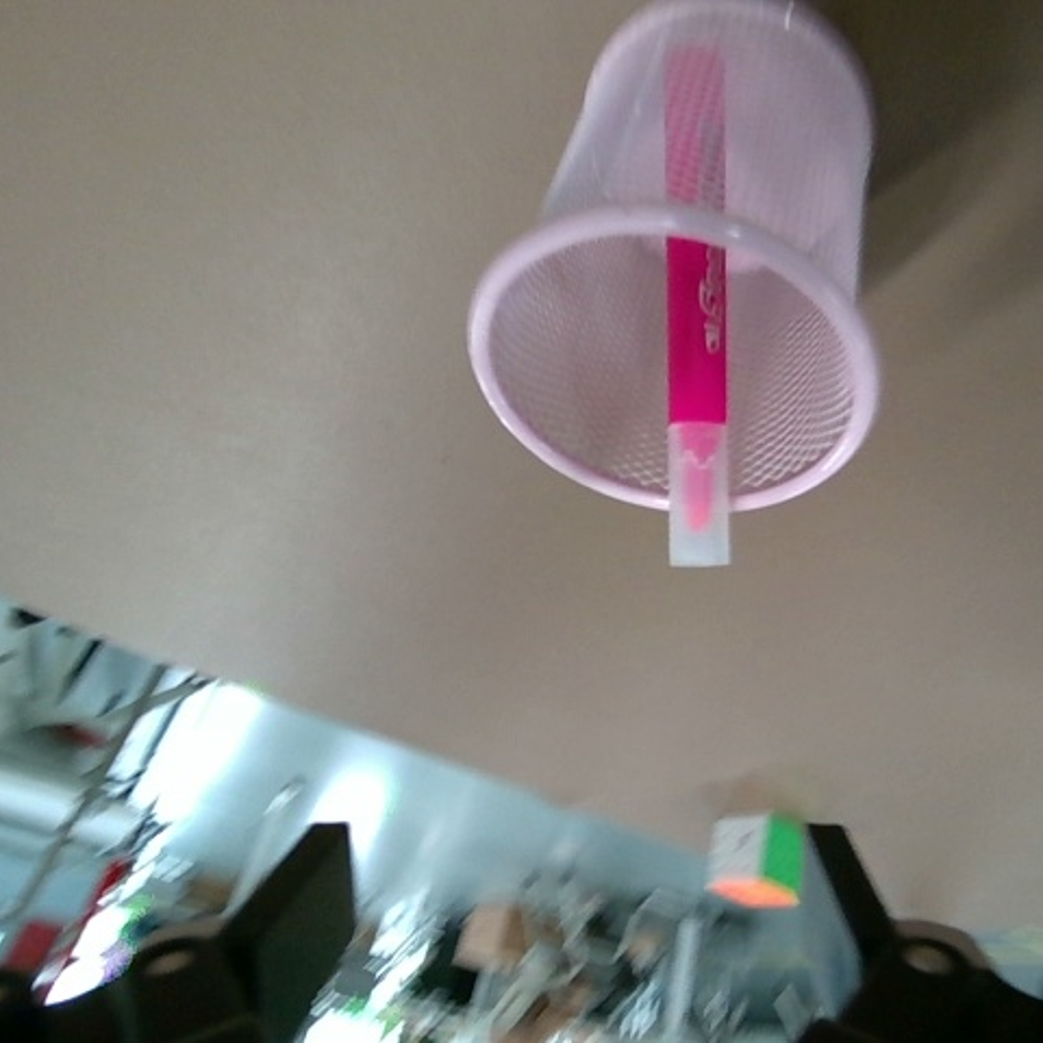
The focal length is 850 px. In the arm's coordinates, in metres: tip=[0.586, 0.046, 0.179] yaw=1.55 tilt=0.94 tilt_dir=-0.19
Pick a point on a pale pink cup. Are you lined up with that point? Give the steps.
Pale pink cup: at (589, 348)
Going straight down, the gripper lands at: (665, 481)
Offset right in the picture ≈ -0.024 m
Offset up in the picture ≈ 0.016 m
Picture right, in the arm's axes = (cos(yaw), sin(yaw)) = (cos(1.55), sin(1.55)) = (0.021, 1.000)
Picture up, in the arm's axes = (-sin(yaw), cos(yaw)) = (-1.000, 0.021)
Move = offset right · picture right + offset up · picture up = -0.024 · (0.021, 1.000) + 0.016 · (-1.000, 0.021) = (-0.017, -0.024) m
Goal = tip + move = (0.586, 0.046) + (-0.017, -0.024) = (0.569, 0.022) m
Length of the move = √((-0.017)² + (-0.024)²) = 0.029 m
Lined up (within 0.02 m)? 0.029 ≥ 0.02, so no
